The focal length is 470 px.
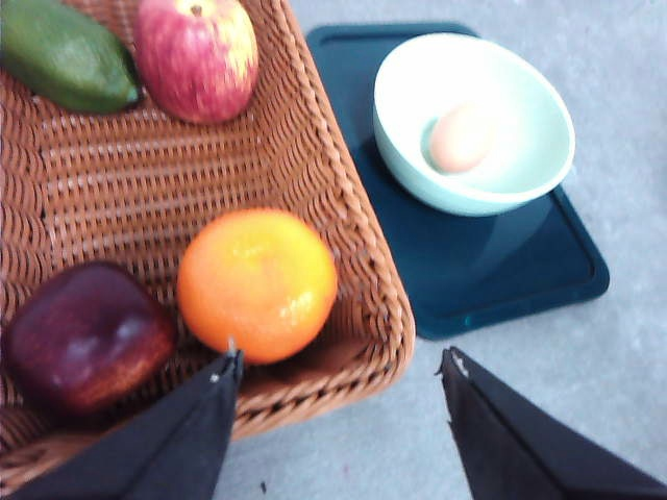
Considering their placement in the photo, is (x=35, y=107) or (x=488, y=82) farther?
(x=488, y=82)

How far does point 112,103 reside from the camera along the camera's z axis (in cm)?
28.0

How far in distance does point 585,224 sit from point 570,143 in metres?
0.085

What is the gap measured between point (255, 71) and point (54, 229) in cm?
14.7

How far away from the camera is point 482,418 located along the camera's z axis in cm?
9.9

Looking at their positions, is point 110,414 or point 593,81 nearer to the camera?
point 110,414

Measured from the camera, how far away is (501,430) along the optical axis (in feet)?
0.294

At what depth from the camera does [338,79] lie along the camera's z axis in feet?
1.237

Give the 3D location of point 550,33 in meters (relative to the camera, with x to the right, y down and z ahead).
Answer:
(0.202, -0.214, 0.473)

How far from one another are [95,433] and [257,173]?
0.576 ft

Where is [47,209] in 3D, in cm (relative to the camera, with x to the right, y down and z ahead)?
(-16.7, -2.2, 26.6)

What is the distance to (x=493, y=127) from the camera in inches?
14.15

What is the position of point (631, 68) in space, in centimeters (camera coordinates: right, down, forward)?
(28.5, -18.2, 47.8)

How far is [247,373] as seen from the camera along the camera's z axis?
0.827 ft

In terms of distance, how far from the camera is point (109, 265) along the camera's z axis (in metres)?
0.209

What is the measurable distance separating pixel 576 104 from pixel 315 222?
0.986ft

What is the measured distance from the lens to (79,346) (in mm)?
187

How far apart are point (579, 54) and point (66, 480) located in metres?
0.531

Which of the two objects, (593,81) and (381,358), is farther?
(593,81)

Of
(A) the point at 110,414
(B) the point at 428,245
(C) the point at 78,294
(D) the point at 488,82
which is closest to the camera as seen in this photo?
(C) the point at 78,294

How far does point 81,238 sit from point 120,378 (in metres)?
0.107

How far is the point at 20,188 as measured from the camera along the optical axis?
25.4 centimetres

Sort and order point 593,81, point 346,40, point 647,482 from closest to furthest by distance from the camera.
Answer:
point 647,482 < point 346,40 < point 593,81
